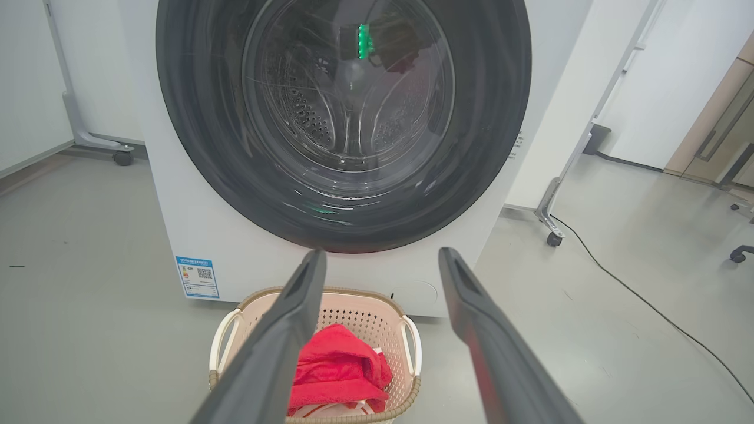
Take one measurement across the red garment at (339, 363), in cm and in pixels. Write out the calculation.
Physical size ≈ 11.9 cm
Edge pixels: (339, 324), (340, 402)
Size in the image = √((340 - 339)² + (402 - 324)²) = 78 px
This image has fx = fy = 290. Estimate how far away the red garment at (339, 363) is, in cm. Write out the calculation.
Distance from the camera = focal length × physical size / size in the image = 290 × 11.9 / 78 = 44.2 cm
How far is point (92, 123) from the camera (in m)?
0.971
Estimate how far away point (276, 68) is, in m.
0.406
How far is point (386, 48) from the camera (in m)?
0.387
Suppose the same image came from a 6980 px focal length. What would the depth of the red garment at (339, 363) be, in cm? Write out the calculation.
Distance from the camera = focal length × physical size / size in the image = 6980 × 11.9 / 78 = 1064.9 cm
